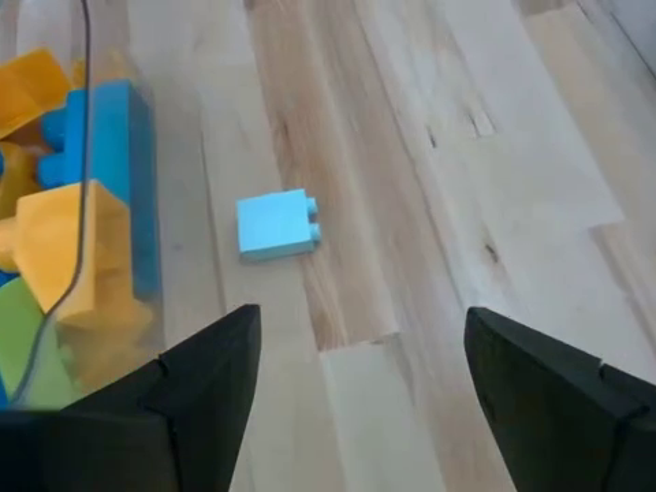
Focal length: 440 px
> Is pixel (354, 414) nearer than 500 mm to the camera or not?
(A) Yes
(B) No
(A) Yes
> Is pixel (623, 276) nearer than 100 mm to the camera or not?
(A) No
(B) Yes
(A) No
> Is pixel (547, 47) nearer than 400 mm to the camera or not?
(A) Yes
(B) No
(A) Yes
> Is pixel (418, 388) nearer than 400 mm to the camera or not?
(A) Yes
(B) No
(A) Yes
> Is pixel (298, 279) nearer than 600 mm to the camera or not?
(A) Yes
(B) No
(A) Yes
